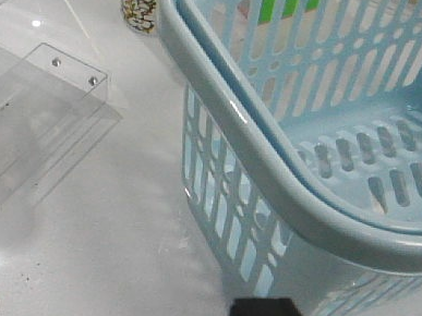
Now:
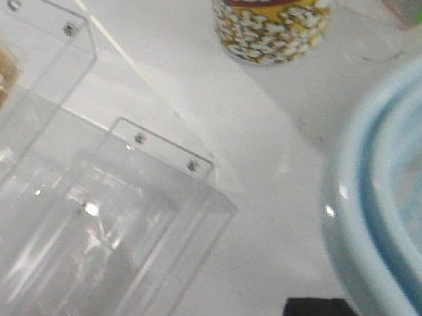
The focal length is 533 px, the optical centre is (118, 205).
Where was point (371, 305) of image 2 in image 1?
[170, 40]
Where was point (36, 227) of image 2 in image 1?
out of view
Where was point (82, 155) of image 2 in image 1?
[10, 75]
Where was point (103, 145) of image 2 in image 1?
[27, 70]
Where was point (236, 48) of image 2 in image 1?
[134, 20]
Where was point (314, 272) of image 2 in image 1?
[171, 157]
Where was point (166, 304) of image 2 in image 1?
[61, 170]
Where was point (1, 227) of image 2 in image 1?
out of view
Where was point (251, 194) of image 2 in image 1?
[133, 110]
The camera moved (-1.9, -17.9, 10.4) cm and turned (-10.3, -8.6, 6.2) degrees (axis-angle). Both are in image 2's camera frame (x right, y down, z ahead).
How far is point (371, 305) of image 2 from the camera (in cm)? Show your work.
Same point in image 1: (170, 40)
Lens distortion: small
With the camera's turn undone = (170, 40) rotated by (10.3, 8.6, -6.2) degrees = (234, -88)
Parallax in y = -88 - 305 = -393 px
Pixels from centre = -88 - 205 = -293 px
Depth = (focal length * move down - pixels from centre * move ahead) / parallax = (533 * (-17.9) - (-293) * 10.4) / (-393) = (-9540.7 - (-3047.2)) / (-393) = -6493.5 / (-393) = 16.5 cm
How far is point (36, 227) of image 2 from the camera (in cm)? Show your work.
Same point in image 1: out of view, so can't triangulate
Depth by eye ~ 39.5 cm
